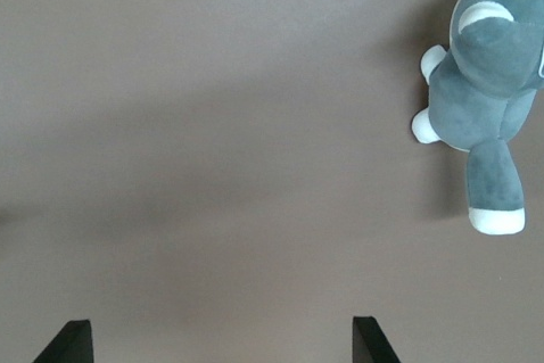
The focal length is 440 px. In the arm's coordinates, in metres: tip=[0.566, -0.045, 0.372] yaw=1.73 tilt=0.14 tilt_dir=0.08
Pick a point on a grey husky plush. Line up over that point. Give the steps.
Grey husky plush: at (528, 17)
Spot straight below the gripper: (243, 135)
Offset right in the picture: about 0.237 m
Offset up in the picture: about 0.123 m
Picture right, in the arm's axes = (cos(yaw), sin(yaw)) = (cos(1.73), sin(1.73)) = (-0.159, 0.987)
Picture up, in the arm's axes = (-sin(yaw), cos(yaw)) = (-0.987, -0.159)
Move = offset right * picture right + offset up * picture up = 0.237 * (-0.159, 0.987) + 0.123 * (-0.987, -0.159) = (-0.159, 0.214) m
New position = tip + move = (0.566, -0.045) + (-0.159, 0.214) = (0.407, 0.169) m
Length of the move = sqrt((-0.159)^2 + 0.214^2) = 0.267 m
Lined up before the move (within 0.02 m)? 0.267 >= 0.02, so no
